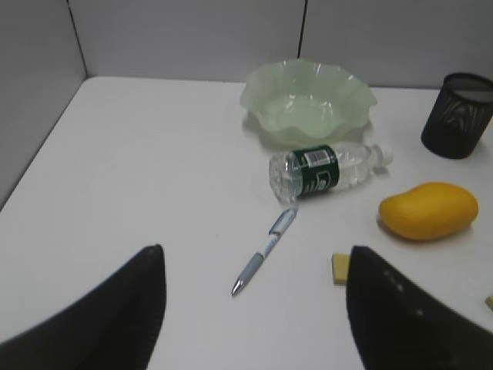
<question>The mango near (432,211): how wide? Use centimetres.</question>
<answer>6.5 cm</answer>
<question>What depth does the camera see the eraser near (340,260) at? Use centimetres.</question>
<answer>43.0 cm</answer>
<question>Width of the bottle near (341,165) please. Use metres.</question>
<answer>0.057 m</answer>
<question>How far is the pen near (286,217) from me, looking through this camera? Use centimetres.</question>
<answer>48.0 cm</answer>
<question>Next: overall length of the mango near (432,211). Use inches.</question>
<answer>4.2 in</answer>
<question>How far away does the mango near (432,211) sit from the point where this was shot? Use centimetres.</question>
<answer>43.9 cm</answer>
